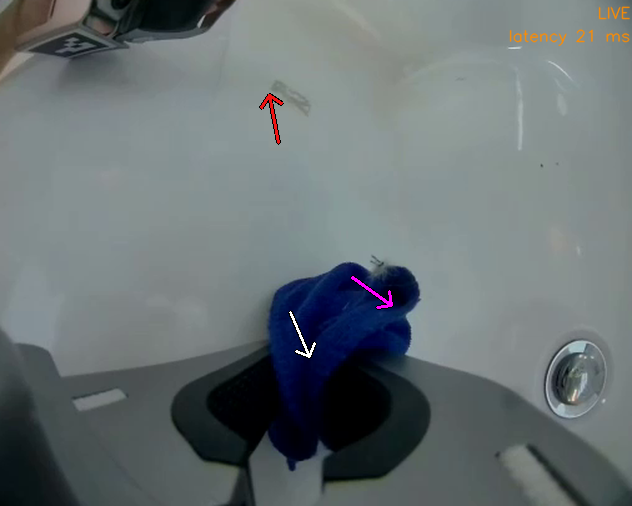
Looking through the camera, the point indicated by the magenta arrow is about 6.5 cm away.
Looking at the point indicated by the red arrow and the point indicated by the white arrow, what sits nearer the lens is the point indicated by the white arrow.
